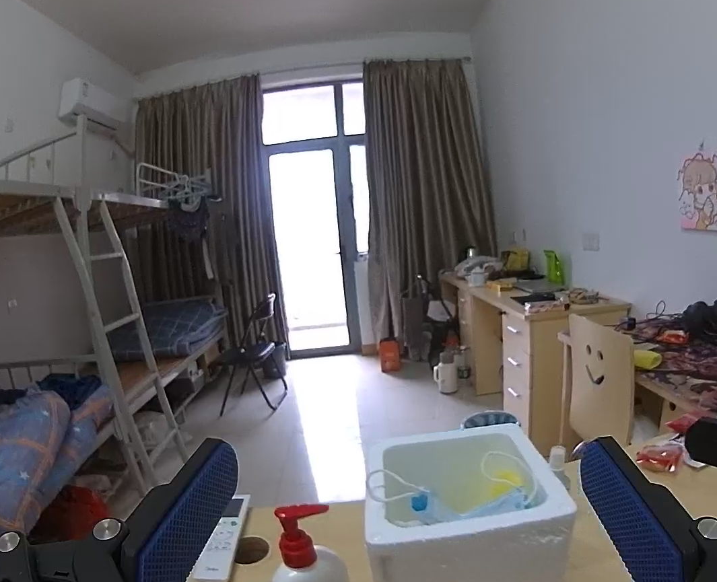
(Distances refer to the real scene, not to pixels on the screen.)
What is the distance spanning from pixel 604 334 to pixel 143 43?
4065 millimetres

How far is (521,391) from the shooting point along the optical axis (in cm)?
183.3

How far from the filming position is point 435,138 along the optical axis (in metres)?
3.572

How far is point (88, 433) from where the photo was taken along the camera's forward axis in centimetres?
135.8

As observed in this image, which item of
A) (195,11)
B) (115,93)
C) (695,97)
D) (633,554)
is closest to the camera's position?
(633,554)

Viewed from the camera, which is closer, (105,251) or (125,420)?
(125,420)

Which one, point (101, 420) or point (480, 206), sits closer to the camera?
point (101, 420)

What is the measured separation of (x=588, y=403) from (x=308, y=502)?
1266mm

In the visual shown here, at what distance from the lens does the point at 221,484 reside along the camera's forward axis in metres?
0.098

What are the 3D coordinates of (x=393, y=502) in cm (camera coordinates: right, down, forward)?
(3.0, 20.4, 36.2)

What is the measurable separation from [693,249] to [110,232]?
100.49 inches

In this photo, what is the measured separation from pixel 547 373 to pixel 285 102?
3392mm

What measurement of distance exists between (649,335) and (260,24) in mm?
3716

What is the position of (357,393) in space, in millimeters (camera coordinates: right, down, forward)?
(-16, 744, 2947)

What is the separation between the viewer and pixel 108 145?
3154 mm

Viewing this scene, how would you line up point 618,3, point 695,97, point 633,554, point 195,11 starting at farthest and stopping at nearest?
point 195,11 > point 618,3 > point 695,97 > point 633,554

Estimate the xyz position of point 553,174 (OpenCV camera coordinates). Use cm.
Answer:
(121.8, -76.6, 236.8)

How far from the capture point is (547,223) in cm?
256.2

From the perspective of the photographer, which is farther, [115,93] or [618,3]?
[115,93]

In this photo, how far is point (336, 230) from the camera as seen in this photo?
152.44 inches

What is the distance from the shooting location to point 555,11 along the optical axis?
6.233ft

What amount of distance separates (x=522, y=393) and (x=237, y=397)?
211.2cm

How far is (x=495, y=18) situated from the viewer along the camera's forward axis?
2.826 meters
